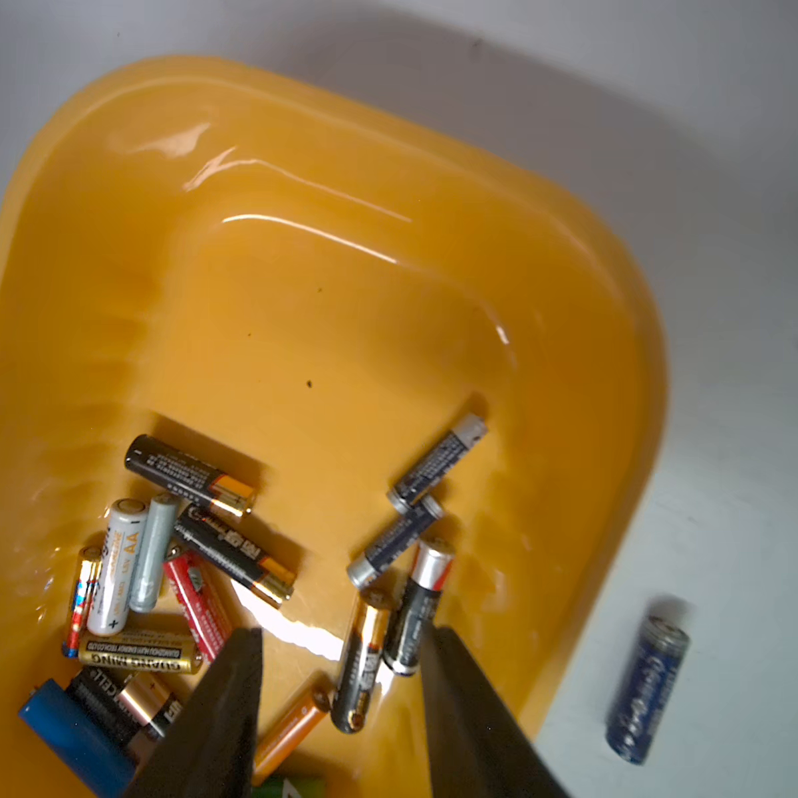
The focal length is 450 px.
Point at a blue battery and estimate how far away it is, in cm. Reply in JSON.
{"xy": [646, 686], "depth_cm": 16.0}
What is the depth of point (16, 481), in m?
0.141
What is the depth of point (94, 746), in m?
0.173
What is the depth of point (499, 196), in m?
0.100
